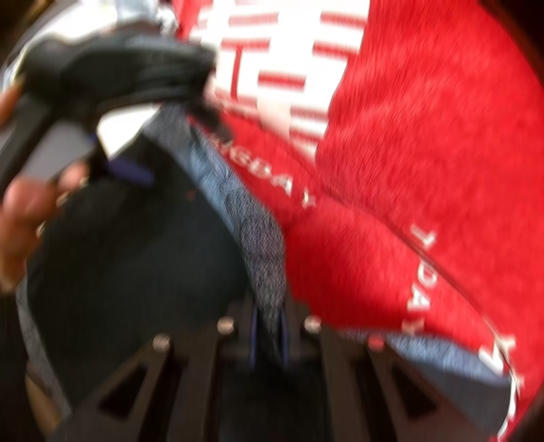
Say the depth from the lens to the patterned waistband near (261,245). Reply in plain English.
0.124 meters.

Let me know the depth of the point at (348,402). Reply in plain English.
The camera is 0.040 meters from the point at (348,402).

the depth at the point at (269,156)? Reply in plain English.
Depth: 0.308 meters.

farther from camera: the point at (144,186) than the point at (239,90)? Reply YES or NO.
NO

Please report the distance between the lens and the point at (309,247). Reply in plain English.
The point at (309,247) sits about 0.234 meters away.

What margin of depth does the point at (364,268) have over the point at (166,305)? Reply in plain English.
About 0.058 meters.

